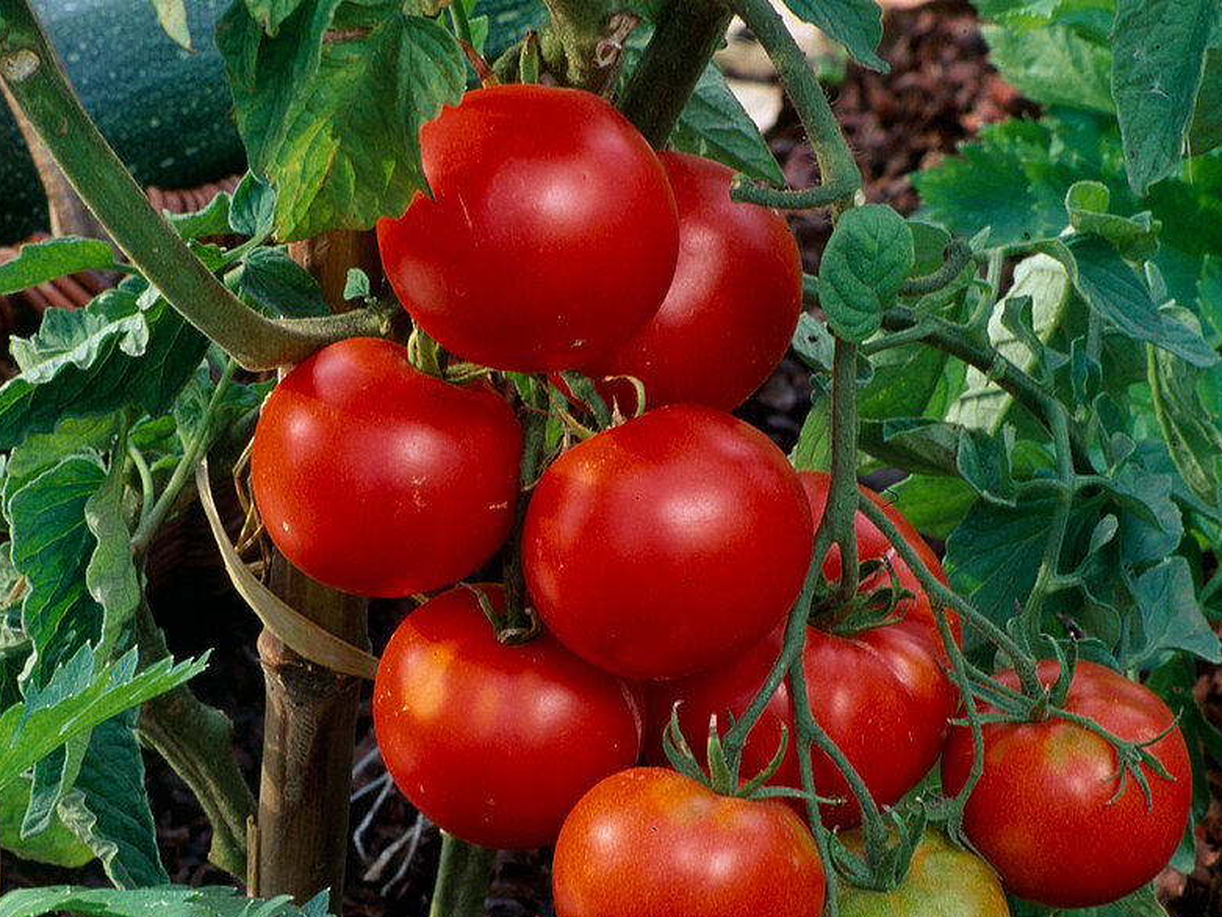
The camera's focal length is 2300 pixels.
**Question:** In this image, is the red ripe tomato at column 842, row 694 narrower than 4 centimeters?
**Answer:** Nope.

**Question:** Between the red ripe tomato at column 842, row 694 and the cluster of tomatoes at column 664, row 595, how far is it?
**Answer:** 6.3 centimeters.

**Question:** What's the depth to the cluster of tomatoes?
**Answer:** 52.5 centimeters.

